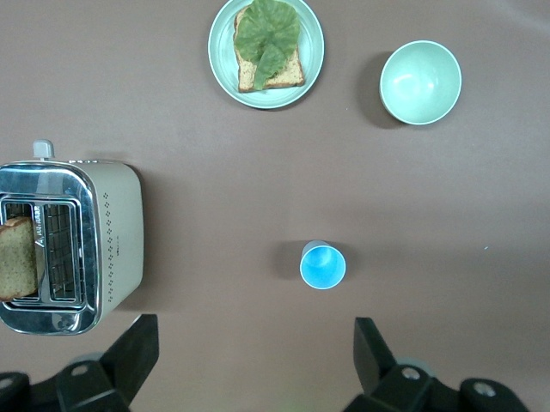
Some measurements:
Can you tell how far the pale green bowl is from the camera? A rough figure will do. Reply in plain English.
Its depth is about 587 millimeters.
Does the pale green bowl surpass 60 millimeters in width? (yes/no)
yes
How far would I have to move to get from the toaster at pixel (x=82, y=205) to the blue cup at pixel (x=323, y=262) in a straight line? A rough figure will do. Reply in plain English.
Roughly 410 millimeters in a straight line.
